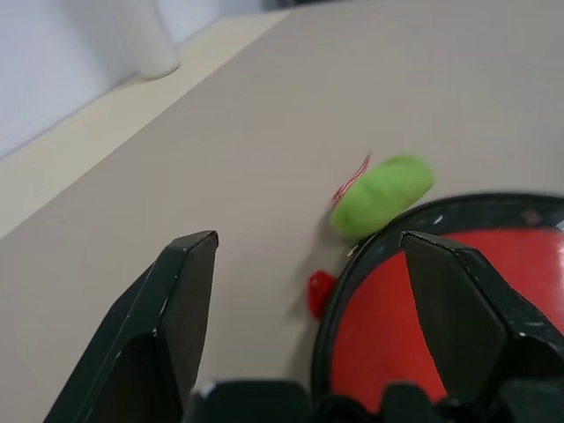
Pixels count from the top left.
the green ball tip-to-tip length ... 6 centimeters
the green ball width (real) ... 3 centimeters
